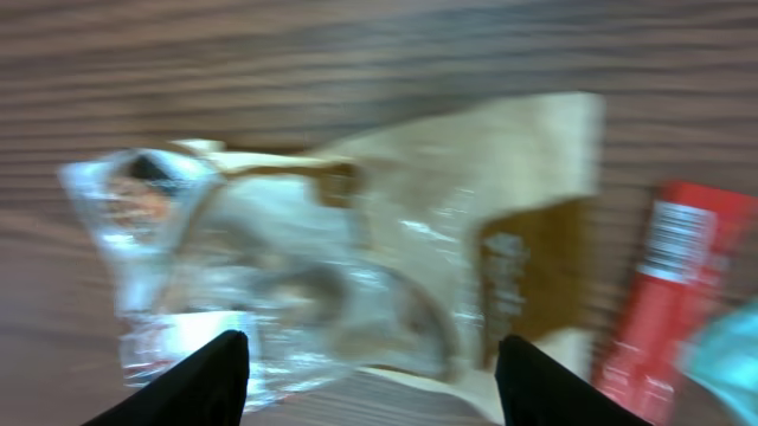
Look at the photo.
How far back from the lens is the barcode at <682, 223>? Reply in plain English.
Seen from the camera, the barcode at <682, 223> lies at a depth of 168 millimetres.
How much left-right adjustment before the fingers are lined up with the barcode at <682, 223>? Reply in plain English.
The TCP must translate sideways to align with the barcode at <682, 223>, by 135 millimetres right.
